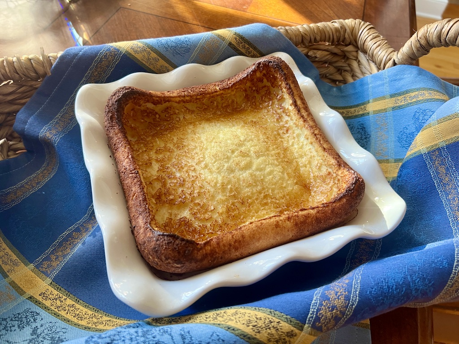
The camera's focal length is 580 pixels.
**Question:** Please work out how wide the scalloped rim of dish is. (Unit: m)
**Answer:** approx. 0.260 m

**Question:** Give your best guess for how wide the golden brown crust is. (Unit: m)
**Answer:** approx. 0.205 m

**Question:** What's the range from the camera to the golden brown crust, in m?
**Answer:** approx. 0.471 m

